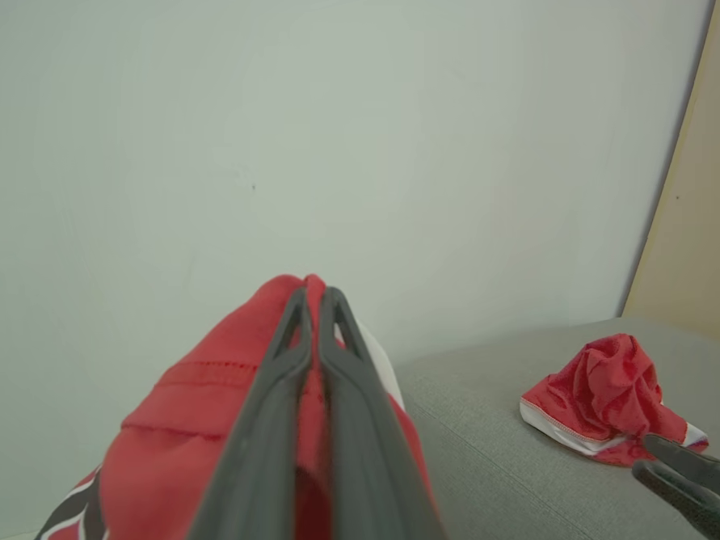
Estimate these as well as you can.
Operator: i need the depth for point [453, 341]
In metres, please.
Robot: 0.958 m.
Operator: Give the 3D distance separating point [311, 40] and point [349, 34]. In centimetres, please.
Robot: That's roughly 6.5 cm.
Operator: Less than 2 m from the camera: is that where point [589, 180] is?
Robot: yep
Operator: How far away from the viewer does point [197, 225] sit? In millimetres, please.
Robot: Around 531 mm.
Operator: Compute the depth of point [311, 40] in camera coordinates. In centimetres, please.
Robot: Its depth is about 55.7 cm.
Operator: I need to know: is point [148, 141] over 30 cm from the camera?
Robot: yep
